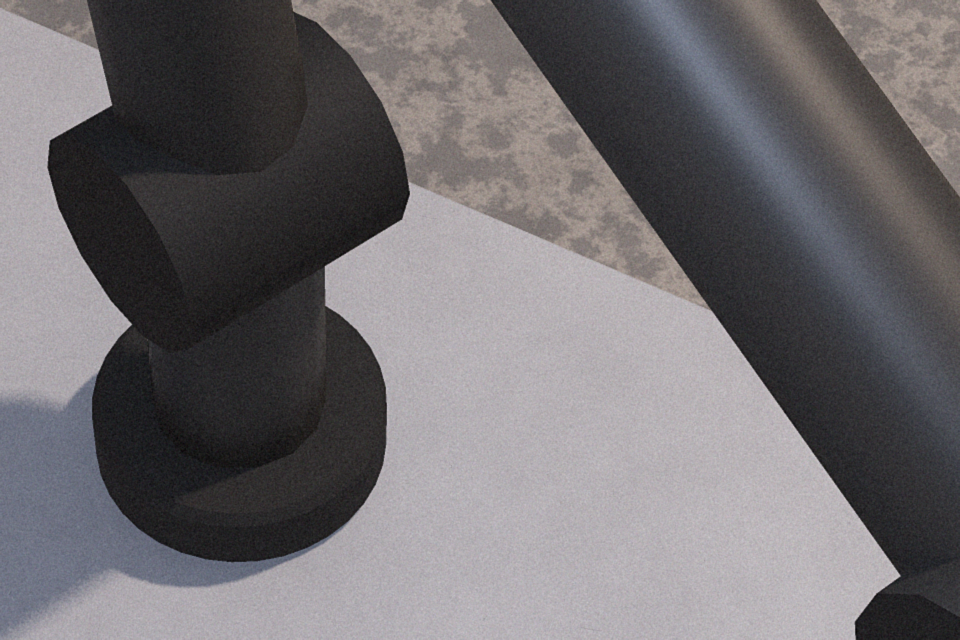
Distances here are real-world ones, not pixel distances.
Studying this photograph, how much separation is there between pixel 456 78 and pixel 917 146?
1.63 metres

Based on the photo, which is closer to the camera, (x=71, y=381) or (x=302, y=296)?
(x=302, y=296)

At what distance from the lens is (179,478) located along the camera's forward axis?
1.27 meters

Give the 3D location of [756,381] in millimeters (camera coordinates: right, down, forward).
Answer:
(119, 27, 1353)

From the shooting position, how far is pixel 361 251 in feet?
4.55

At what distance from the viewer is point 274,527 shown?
4.165 ft

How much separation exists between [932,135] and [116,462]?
50.22 inches

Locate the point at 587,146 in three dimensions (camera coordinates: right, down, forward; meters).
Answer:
(0.083, -0.134, 2.417)

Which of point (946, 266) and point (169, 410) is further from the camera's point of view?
point (169, 410)

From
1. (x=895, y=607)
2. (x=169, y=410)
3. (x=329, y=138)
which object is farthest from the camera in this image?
(x=169, y=410)

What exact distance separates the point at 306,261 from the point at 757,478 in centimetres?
25.7

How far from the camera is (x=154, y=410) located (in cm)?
129.2

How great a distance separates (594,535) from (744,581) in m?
0.07

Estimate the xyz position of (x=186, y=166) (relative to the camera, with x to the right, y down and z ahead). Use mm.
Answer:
(-106, -55, 1129)

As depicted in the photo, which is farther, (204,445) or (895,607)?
(204,445)

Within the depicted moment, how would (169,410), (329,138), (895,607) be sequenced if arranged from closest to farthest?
1. (895,607)
2. (329,138)
3. (169,410)

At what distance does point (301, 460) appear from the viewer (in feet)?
4.20

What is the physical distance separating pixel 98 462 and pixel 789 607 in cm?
29.3

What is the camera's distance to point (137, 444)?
1282 millimetres

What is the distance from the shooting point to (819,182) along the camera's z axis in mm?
811

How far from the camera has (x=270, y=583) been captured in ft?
4.22

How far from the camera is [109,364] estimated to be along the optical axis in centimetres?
130.5

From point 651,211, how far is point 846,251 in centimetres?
5.9
